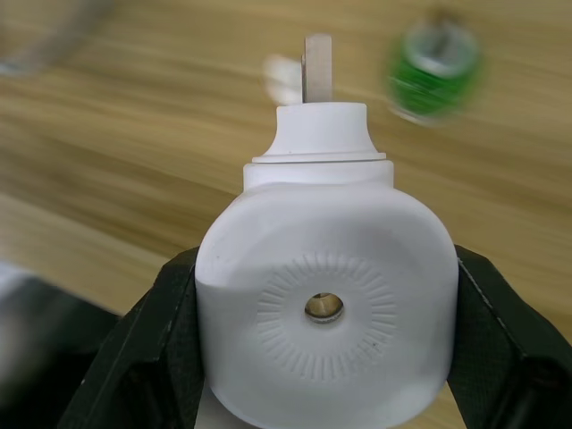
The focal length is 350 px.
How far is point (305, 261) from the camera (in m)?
0.072
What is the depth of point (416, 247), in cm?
7.1
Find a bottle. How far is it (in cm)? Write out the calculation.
Pixel: (326, 273)
Endpoints: (196, 265), (457, 265)
Size in the image = 457 - 196 = 261 px
Real size ≈ 5.7 cm
Depth = focal length × real size / size in the image = 350 × 5.7 / 261 = 7.6 cm
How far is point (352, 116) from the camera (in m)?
0.078
